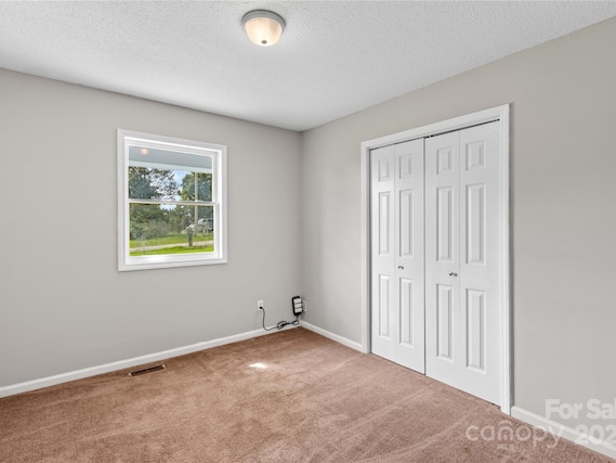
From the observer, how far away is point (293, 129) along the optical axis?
4.28 m

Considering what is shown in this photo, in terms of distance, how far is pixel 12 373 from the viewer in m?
2.67

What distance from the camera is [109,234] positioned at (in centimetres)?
310

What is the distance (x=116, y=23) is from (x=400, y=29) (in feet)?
5.67

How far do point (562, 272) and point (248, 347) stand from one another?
293 centimetres

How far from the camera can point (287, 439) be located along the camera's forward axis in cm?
211

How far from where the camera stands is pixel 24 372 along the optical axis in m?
2.72

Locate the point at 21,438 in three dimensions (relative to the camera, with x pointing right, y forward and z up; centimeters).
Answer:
(-181, 214, -131)

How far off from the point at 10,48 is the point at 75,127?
69cm

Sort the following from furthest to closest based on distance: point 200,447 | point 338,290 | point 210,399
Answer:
point 338,290, point 210,399, point 200,447

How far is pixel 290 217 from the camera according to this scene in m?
4.34

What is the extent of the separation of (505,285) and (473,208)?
0.62 meters

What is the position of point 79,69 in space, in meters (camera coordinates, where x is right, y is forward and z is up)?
(-1.78, 2.63, 1.25)

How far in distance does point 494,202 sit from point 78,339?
3599 millimetres

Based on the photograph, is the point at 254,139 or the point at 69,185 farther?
the point at 254,139

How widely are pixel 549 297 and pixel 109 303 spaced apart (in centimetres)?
353

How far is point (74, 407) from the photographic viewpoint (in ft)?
8.18

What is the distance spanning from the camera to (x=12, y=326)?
8.77 feet

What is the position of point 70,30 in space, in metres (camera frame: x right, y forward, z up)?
(-1.48, 2.12, 1.25)

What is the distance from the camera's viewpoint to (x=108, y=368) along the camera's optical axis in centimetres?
307

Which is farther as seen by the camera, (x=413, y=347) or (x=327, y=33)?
(x=413, y=347)

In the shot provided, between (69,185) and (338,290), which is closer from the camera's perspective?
(69,185)

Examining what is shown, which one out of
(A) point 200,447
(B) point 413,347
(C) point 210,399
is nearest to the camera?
(A) point 200,447
